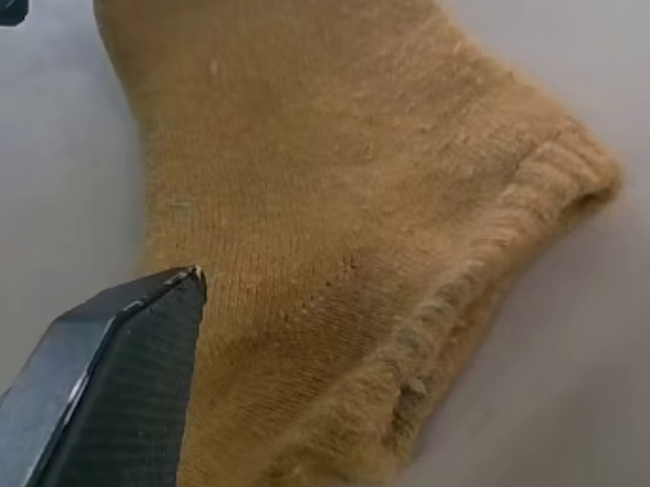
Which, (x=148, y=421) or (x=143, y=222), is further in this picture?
(x=143, y=222)

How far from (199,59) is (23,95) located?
0.058 meters

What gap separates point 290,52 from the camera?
0.548ft

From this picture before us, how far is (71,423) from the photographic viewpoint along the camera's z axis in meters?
0.066

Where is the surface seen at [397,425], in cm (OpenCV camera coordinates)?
(1.2, 3.0, 12.3)

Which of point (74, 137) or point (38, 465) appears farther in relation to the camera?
point (74, 137)

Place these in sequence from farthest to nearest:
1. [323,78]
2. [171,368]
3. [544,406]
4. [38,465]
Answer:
[323,78]
[544,406]
[171,368]
[38,465]

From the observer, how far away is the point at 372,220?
0.139 metres

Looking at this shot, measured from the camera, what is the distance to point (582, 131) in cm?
13.4

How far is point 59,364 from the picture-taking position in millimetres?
73

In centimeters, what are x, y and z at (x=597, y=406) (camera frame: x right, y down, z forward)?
(4.3, 2.5, 11.5)

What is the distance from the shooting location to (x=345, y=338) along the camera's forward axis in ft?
0.414

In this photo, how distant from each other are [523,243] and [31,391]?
0.084m

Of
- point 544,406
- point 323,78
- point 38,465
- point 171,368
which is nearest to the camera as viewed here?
point 38,465

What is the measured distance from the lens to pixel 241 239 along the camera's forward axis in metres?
0.141

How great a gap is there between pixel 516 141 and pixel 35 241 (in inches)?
4.21

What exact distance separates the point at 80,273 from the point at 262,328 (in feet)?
0.177

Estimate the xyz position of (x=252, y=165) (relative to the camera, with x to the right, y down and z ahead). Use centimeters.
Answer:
(-1.5, -1.6, 15.6)

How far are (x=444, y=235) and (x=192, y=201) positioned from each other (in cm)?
5.3

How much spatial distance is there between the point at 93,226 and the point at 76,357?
10.1cm

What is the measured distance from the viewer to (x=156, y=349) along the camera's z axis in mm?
86

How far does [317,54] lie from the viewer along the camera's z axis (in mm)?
166

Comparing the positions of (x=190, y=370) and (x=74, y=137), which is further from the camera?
(x=74, y=137)
